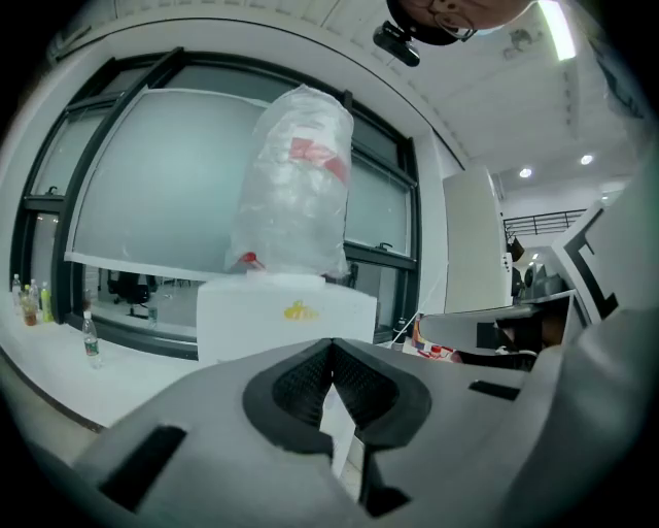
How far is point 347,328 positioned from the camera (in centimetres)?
25.2

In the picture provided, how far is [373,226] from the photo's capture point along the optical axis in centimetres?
116.7

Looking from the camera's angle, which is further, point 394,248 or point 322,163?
point 394,248

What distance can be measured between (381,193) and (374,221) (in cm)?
29.6

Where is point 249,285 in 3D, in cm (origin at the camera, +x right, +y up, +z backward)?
(-11.1, -2.9, -20.1)

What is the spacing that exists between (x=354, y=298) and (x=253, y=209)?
23.4 cm

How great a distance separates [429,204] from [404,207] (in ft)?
0.81

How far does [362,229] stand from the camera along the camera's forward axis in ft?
3.65

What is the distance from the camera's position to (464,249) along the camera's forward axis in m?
0.96

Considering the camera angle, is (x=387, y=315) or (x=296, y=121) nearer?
(x=296, y=121)

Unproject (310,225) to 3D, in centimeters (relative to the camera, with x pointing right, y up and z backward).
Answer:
(-3.4, 7.0, -27.6)

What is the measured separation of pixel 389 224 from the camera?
4.152 ft

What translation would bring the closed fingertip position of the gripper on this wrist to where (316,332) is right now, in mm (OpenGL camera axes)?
(-27, -51, -116)

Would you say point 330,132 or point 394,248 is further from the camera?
point 394,248

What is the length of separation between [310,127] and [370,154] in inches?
41.20

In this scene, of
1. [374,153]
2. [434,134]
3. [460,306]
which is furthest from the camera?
[434,134]

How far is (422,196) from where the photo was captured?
4.324ft

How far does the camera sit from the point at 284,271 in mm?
279

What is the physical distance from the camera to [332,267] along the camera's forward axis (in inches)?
14.12

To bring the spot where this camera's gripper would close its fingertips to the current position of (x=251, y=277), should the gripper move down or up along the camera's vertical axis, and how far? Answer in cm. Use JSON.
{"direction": "up", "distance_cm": 2.9}

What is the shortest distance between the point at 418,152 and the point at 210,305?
210.7 cm

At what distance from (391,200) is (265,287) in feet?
4.63

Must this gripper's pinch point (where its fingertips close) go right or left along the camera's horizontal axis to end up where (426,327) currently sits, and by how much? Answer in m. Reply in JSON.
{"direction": "right", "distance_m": 0.090}

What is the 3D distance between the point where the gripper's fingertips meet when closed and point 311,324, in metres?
0.12

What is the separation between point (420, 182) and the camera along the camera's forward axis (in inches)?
53.02

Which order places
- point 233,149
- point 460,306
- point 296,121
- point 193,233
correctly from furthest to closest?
point 460,306 → point 233,149 → point 193,233 → point 296,121

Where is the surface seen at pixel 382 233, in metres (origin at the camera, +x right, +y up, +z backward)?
(0.431, 0.247, -1.215)
